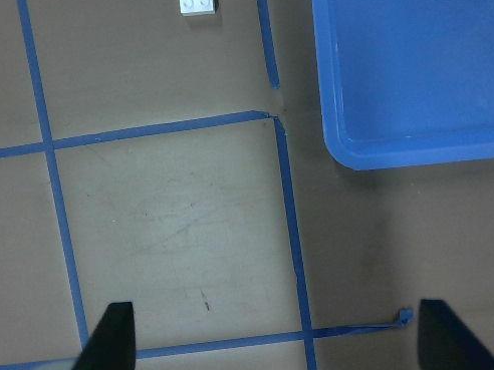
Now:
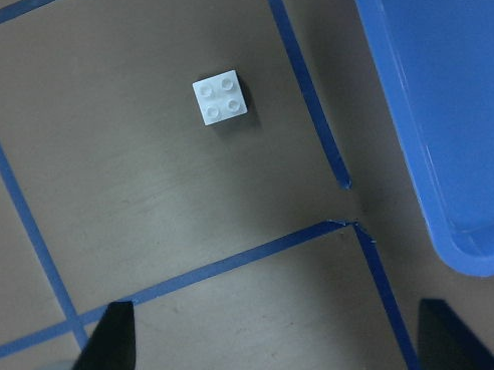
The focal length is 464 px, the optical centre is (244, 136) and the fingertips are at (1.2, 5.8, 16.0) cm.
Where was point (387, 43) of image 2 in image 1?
out of view
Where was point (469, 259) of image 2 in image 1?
[348, 153]
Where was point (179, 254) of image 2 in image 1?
[139, 111]
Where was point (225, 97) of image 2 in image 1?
out of view
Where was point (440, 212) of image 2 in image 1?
[334, 113]
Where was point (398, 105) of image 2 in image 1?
[322, 40]
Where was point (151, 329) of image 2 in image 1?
[104, 163]
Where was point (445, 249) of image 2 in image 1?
[332, 141]
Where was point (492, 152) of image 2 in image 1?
[385, 88]
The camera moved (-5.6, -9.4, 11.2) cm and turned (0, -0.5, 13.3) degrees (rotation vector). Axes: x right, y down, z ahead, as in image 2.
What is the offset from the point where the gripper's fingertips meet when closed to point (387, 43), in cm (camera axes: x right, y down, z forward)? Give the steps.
In image 1: out of view, so can't triangulate
Depth ≈ 30.8 cm
Right of the camera = (x - centre x) * depth / focal length = (387 - 244) * 30.8 / 464 = 9.5 cm
Down from the camera = (y - centre y) * depth / focal length = (43 - 136) * 30.8 / 464 = -6.2 cm
From the fingertips = (right, down, depth) - fingertips = (9.5, -6.2, 30.8) - (1.2, 5.8, 16.0) = (8.3, -12.0, 14.8) cm
Between the fingers? no
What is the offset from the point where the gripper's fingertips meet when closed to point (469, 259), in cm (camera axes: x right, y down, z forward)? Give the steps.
In image 1: (348, 153)
Lens distortion: small
Corrected for the turn = (348, 153) rotated by (0, 0.5, -13.3) degrees = (353, 128)
Parallax in y = 128 - 259 = -131 px
Pixels from centre = 128 - 136 = -8 px
Depth = (focal length * move down - pixels from centre * move ahead) / parallax = (464 * (-9.4) - (-8) * 11.2) / (-131) = (-4361.6 - (-89.6)) / (-131) = -4272 / (-131) = 32.6 cm
Right of the camera = (x - centre x) * depth / focal length = (469 - 244) * 32.6 / 464 = 15.8 cm
Down from the camera = (y - centre y) * depth / focal length = (259 - 136) * 32.6 / 464 = 8.6 cm
From the fingertips = (right, down, depth) - fingertips = (15.8, 8.6, 32.6) - (1.2, 5.8, 16.0) = (14.6, 2.8, 16.6) cm
Between the fingers? no
